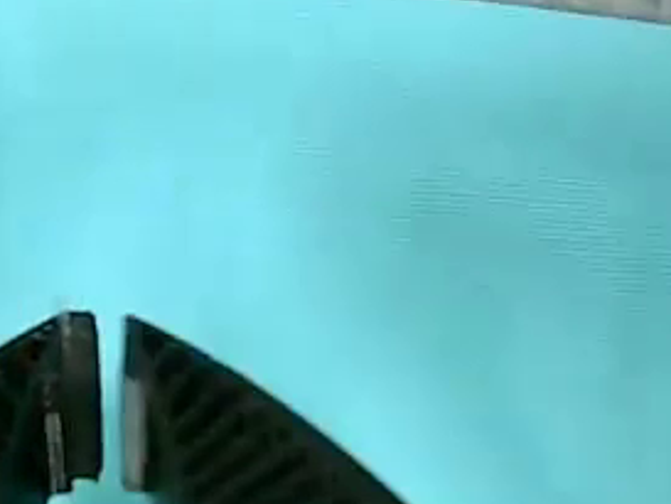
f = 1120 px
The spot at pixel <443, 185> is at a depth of 21.5cm.
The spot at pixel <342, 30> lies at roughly 20.8cm from the camera.
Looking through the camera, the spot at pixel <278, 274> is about 21.1cm away.
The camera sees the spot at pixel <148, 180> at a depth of 20.5cm.
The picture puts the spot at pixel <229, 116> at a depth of 20.6cm.
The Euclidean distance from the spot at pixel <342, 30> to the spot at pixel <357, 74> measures 0.9cm.
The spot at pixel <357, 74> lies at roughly 21.0cm from the camera.
